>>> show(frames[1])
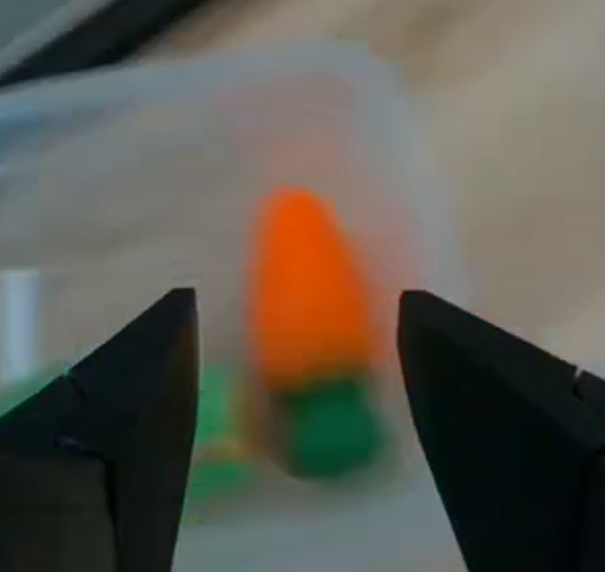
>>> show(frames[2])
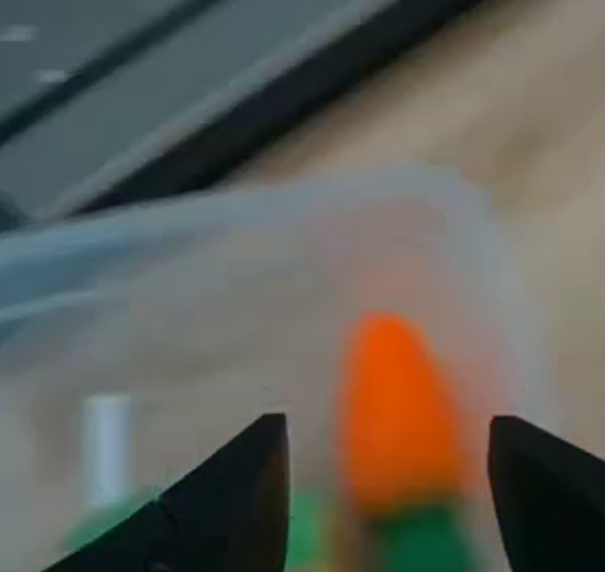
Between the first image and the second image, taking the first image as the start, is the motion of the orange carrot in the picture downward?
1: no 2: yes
2: yes
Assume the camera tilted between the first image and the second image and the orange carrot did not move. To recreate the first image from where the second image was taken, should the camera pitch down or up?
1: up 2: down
2: down
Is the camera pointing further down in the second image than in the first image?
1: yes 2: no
2: no
